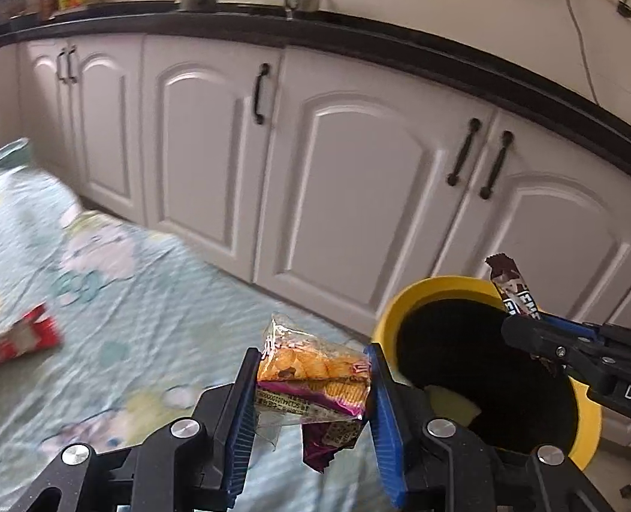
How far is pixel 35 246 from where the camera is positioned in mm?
260

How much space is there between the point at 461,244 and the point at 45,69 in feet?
4.66

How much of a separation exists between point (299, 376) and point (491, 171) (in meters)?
0.59

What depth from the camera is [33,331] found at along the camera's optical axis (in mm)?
191

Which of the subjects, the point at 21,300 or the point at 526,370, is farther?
the point at 526,370

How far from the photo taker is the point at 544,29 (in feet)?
2.55

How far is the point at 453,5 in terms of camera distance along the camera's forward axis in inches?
34.34

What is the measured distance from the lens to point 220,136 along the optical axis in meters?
0.78

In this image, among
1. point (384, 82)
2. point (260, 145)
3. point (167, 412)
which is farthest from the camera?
point (260, 145)

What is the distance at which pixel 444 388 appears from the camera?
0.49 metres

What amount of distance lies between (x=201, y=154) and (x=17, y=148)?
0.49 m

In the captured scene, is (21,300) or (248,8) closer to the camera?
(21,300)

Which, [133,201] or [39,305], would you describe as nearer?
[39,305]

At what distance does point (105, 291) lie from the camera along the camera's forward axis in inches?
9.67

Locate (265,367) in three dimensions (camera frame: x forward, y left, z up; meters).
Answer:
(0.099, 0.014, -0.031)

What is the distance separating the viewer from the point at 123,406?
0.18 m

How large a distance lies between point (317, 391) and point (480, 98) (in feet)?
1.92

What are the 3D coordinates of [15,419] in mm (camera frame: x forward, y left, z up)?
(148, 178, -94)

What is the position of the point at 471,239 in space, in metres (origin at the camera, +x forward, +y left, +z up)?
(0.652, -0.294, 0.033)

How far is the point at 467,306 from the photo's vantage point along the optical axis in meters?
0.43

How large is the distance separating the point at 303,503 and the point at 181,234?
95.2 centimetres

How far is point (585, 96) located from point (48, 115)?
1820 mm

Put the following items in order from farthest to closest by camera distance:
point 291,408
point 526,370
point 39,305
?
point 526,370
point 39,305
point 291,408
